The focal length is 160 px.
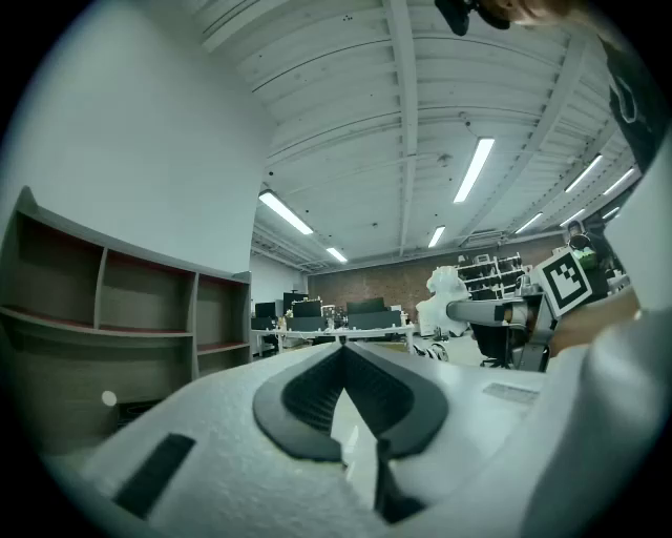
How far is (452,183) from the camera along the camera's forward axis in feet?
6.978

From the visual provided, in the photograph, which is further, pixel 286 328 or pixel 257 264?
pixel 257 264

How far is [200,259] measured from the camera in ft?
1.845

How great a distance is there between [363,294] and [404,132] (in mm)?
4131

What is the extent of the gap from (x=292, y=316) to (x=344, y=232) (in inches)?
84.71

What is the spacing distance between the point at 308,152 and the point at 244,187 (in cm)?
117.2

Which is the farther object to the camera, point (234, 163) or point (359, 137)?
point (359, 137)

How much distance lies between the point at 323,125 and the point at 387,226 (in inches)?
101.38

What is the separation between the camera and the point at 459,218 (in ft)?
10.449

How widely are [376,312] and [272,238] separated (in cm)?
258.2

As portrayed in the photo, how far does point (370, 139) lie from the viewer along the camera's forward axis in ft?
4.899

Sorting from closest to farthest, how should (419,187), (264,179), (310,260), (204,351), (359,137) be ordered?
(204,351)
(359,137)
(264,179)
(419,187)
(310,260)

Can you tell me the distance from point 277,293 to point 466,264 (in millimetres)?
5576

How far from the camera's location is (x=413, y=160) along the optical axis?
5.080ft

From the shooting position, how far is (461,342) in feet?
9.336

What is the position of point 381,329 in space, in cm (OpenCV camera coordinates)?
(63.2, 90.9, 219.3)

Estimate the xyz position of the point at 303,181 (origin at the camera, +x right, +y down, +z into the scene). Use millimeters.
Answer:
(-484, -1212, 2043)

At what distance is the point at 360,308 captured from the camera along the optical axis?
2.442 metres

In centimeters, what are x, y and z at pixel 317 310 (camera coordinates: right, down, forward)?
(-35.7, 74.0, 265.2)

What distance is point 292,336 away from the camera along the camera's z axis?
2590 mm

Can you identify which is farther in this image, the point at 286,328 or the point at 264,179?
the point at 286,328

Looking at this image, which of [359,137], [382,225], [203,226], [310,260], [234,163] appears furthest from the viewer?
[310,260]

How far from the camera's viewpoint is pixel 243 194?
0.834 m
